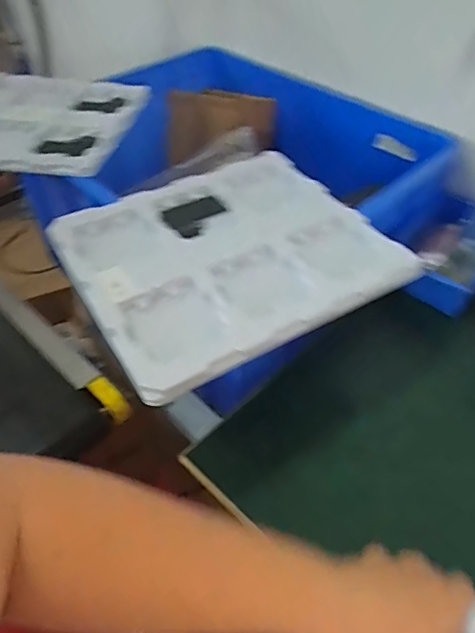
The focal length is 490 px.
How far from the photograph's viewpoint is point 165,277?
1.639 ft

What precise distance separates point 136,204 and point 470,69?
0.49m

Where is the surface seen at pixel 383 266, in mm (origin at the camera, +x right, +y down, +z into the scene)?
(152, -52, 506)

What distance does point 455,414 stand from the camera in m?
0.58

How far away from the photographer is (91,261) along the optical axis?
51.7 centimetres

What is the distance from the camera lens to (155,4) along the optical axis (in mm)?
1318

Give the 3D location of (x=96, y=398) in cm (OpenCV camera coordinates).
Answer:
(-16.8, 9.7, 57.8)

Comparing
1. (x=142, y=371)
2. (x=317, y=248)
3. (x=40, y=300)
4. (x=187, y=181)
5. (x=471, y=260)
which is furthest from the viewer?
(x=40, y=300)

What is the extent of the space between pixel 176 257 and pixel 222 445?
0.22 metres

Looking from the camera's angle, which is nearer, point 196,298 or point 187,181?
point 196,298

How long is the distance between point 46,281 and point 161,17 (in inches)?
39.97

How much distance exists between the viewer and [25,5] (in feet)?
3.00

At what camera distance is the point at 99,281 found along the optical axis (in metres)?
0.49

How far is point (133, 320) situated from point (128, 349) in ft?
0.12

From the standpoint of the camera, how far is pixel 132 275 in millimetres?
499

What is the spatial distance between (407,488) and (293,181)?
405 millimetres

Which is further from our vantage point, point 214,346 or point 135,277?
point 135,277

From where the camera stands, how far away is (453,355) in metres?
0.62

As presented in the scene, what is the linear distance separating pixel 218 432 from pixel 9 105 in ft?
2.06

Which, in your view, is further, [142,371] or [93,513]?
[142,371]

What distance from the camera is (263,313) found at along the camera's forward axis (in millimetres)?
473

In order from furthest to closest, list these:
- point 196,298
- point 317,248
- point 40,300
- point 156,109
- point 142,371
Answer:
point 40,300
point 156,109
point 317,248
point 196,298
point 142,371

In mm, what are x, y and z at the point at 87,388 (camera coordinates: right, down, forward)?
(-180, 86, 580)
